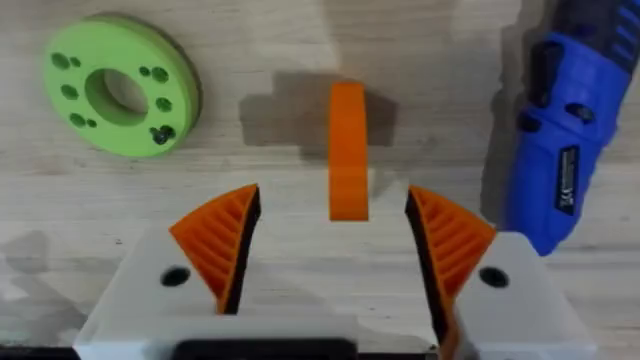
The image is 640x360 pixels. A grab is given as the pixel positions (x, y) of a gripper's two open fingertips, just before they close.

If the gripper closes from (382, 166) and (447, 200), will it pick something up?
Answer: No

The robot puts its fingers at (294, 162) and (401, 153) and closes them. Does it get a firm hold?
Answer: Yes

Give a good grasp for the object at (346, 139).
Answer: [[309, 155], [385, 155]]

